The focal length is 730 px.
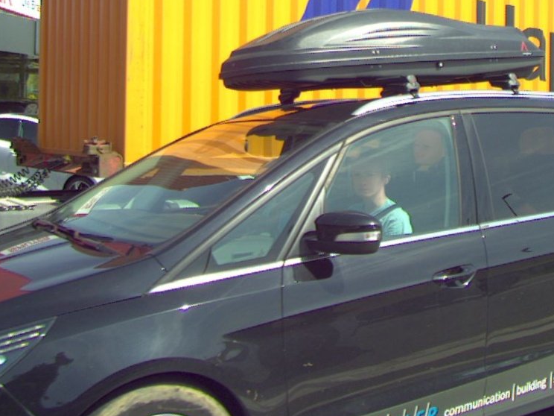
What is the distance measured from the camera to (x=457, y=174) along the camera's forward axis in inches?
148

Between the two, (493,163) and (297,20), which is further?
(297,20)

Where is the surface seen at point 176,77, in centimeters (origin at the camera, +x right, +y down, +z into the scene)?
(-92, -114, 664)

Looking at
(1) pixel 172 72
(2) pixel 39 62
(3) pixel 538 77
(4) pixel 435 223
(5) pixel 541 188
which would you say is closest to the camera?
(4) pixel 435 223

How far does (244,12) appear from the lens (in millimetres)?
6479

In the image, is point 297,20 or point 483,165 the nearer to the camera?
point 483,165

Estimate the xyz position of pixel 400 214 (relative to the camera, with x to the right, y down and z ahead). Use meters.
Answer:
(0.52, 0.02, 3.10)

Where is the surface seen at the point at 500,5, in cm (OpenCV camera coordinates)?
(264, -228, 842)

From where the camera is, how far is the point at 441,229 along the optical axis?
2.96 metres

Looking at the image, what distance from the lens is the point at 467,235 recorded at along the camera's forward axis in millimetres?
3221

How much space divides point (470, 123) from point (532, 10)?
234 inches

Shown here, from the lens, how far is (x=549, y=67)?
14.1 feet

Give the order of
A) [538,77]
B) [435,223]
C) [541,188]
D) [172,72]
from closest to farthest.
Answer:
[435,223] < [541,188] < [538,77] < [172,72]

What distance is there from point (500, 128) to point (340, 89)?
2.81 feet

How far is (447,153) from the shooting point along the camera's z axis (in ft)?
12.3

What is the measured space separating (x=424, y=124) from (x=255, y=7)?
3331 mm

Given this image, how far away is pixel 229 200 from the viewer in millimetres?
4442

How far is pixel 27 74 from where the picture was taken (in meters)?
5.50

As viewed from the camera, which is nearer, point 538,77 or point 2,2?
point 538,77

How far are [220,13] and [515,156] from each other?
3.39 m

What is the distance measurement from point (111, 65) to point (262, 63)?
6.82ft

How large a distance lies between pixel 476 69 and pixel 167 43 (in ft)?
11.4

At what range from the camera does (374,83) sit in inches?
147
